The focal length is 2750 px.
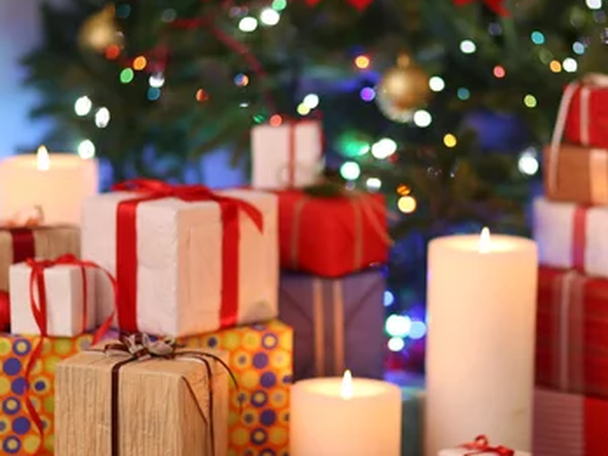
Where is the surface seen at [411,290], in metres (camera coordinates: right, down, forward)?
(0.21, 0.12, 5.33)

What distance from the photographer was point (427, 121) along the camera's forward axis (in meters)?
5.10

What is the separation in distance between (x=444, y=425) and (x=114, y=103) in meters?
1.47

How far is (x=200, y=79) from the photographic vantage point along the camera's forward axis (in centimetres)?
522

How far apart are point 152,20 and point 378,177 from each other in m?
0.72

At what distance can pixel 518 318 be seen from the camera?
411 centimetres

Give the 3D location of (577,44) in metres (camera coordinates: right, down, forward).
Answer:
(0.53, -0.35, 5.31)

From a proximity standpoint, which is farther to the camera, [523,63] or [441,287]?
[523,63]

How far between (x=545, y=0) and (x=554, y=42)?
0.21 m

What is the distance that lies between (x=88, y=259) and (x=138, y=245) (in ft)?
0.44

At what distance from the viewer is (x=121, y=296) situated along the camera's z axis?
13.0ft

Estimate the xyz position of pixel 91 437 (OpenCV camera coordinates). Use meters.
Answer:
(-0.28, 0.28, 3.66)

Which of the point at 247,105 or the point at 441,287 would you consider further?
the point at 247,105

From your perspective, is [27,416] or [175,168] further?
[175,168]

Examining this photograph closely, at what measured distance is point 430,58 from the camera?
5138mm

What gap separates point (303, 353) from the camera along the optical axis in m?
4.31

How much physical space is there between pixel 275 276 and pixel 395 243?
0.97m

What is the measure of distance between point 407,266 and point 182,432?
1.79 metres

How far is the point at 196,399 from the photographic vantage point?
12.0 ft

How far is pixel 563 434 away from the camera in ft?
14.4

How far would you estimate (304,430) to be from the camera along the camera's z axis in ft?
12.8
